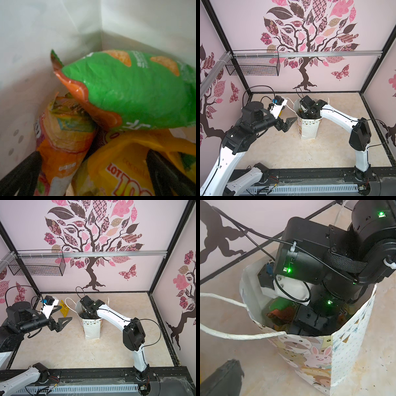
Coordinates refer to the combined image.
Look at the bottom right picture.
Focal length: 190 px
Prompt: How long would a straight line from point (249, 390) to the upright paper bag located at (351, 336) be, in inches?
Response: approximately 12.0 inches

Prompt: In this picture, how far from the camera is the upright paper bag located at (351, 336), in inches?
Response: approximately 11.5 inches

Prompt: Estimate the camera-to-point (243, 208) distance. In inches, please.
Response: approximately 26.0 inches

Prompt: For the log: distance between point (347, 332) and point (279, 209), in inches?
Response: approximately 25.3 inches

